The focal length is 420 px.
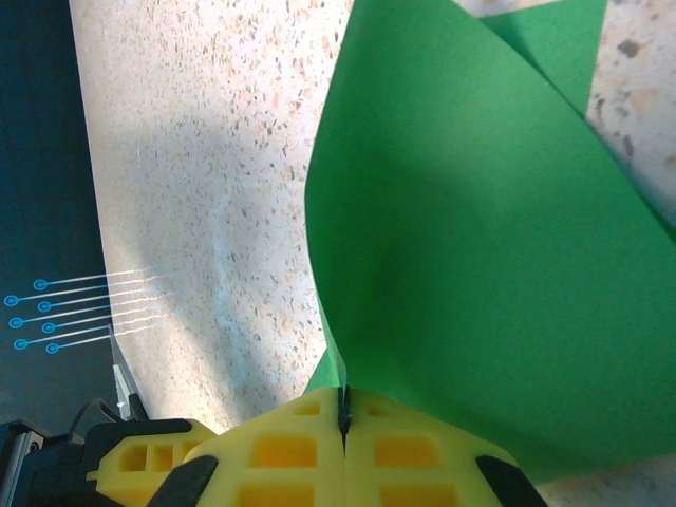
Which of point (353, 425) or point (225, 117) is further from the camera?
point (225, 117)

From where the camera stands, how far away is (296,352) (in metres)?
0.15

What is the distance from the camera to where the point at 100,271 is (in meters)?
0.68

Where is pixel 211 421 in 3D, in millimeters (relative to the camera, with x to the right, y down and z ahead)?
(-81, 104, 260)

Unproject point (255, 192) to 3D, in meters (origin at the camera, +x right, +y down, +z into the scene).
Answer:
(-0.033, -0.025, 0.161)

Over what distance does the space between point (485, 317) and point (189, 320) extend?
0.756ft

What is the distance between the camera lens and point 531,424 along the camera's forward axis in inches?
2.89

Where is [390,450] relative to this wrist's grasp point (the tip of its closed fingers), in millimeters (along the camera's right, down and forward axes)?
(7, -2, -22)

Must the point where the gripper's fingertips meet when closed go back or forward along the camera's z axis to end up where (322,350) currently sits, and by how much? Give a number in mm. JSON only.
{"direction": "forward", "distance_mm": 44}

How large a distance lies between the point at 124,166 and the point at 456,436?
40.4 cm

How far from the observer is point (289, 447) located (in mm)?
71

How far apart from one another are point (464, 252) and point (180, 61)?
19.8cm

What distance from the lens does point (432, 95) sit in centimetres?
8.0

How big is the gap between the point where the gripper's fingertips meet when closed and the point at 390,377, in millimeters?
14

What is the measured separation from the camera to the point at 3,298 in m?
0.61

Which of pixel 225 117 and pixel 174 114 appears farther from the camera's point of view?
pixel 174 114

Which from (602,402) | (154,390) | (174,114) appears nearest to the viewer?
(602,402)

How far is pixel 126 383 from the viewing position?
25.01 inches

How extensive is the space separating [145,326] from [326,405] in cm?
38.5

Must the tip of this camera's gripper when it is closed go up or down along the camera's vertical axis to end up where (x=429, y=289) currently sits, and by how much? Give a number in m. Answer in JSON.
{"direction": "up", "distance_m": 0.028}

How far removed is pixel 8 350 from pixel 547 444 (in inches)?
31.28

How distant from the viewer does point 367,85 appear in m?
0.09

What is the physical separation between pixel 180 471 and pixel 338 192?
0.222ft

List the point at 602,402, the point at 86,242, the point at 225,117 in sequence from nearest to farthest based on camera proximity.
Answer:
the point at 602,402 < the point at 225,117 < the point at 86,242

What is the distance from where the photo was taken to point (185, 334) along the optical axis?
0.28 metres

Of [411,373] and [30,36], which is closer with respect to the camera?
[411,373]

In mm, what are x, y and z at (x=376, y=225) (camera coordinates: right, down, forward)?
(9, -7, 96)
